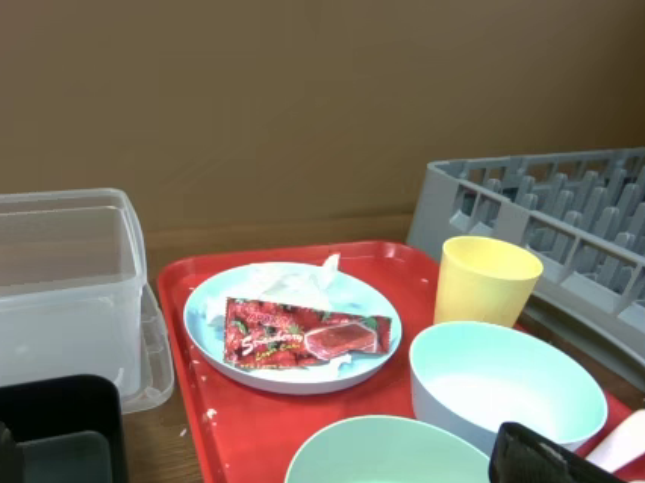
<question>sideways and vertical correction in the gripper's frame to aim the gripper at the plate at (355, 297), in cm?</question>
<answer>To center the plate at (355, 297) on the tool axis, the gripper moves 9.2 centimeters to the right and 15.4 centimeters down.</answer>
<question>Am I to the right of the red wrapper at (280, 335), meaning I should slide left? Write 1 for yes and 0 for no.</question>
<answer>0</answer>
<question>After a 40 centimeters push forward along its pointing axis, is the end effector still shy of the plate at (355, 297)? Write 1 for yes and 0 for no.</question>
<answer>0</answer>
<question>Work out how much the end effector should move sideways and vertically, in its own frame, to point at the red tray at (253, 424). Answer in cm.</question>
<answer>The in-plane displacement from the gripper axis to the red tray at (253, 424) amounts to 0.3 centimeters to the left and 16.7 centimeters down.</answer>
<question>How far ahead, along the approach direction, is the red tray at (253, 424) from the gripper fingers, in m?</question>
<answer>About 0.185 meters.</answer>
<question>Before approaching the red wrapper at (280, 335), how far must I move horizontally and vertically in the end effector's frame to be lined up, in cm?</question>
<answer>The gripper should go 1.8 centimeters to the right and 13.8 centimeters down.</answer>
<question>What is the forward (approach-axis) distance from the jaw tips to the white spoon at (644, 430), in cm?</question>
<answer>Roughly 17.0 centimeters.</answer>
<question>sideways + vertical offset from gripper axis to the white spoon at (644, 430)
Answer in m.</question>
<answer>In gripper coordinates, pointing the fingers straight at the white spoon at (644, 430) calls for a shift of 0.252 meters to the right and 0.158 meters down.</answer>
